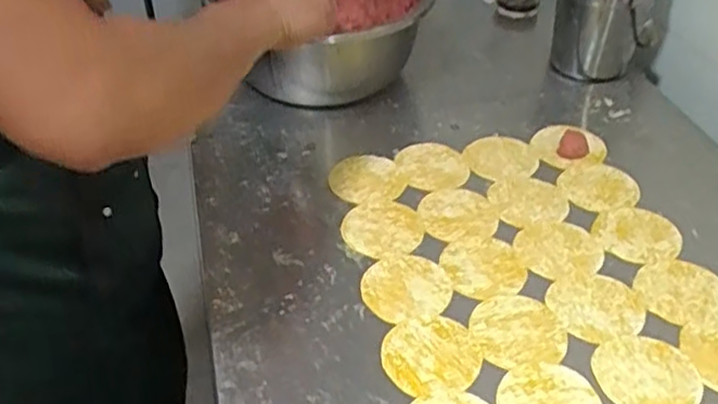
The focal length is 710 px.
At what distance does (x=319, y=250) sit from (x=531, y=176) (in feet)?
0.829

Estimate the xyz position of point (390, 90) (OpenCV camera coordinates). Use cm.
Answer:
(4.0, -14.0, 89.2)

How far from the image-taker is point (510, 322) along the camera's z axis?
624 mm

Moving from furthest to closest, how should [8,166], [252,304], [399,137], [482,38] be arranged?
[482,38] → [399,137] → [252,304] → [8,166]

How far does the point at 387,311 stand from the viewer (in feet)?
2.086

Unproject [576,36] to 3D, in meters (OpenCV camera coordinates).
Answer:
(0.275, -0.209, 0.897)

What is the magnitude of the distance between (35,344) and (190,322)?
84.3cm

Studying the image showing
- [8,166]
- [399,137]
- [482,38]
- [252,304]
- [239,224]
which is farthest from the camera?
[482,38]

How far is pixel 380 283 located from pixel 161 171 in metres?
0.689

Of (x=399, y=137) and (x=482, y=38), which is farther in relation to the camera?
(x=482, y=38)

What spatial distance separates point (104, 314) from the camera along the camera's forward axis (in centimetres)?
70.7

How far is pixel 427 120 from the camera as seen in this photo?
33.70 inches

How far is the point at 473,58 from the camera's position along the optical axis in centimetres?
103.8

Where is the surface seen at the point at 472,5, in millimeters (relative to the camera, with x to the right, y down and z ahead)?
(167, -289, 1047)

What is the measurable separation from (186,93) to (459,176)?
0.335 meters

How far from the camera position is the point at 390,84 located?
879 mm

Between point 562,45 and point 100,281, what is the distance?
634 mm

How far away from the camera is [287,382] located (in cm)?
57.8

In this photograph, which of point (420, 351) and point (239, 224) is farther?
point (239, 224)

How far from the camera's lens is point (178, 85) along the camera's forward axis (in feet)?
1.733

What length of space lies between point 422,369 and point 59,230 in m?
0.345

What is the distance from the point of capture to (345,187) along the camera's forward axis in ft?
2.423

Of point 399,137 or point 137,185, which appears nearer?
point 137,185
